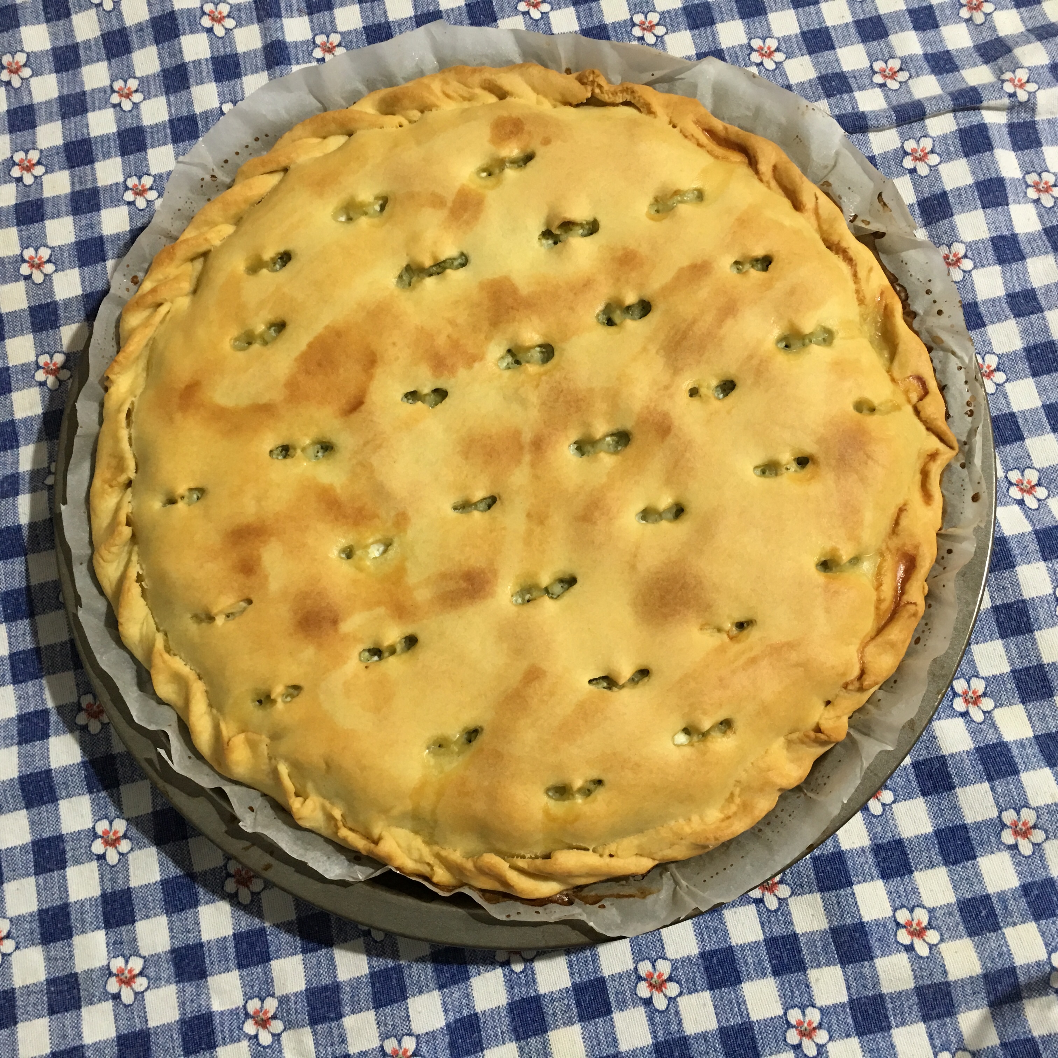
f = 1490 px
depth at the round baking tray @ x=389, y=886	526 millimetres
further back: the baked pie crust @ x=516, y=477 or the point at x=297, y=53	The point at x=297, y=53
the white parchment paper @ x=819, y=168 depth estimate	559 millimetres
the point at x=751, y=653 distance to camera	499 millimetres
the point at x=1045, y=516 z-depth	595 millimetres
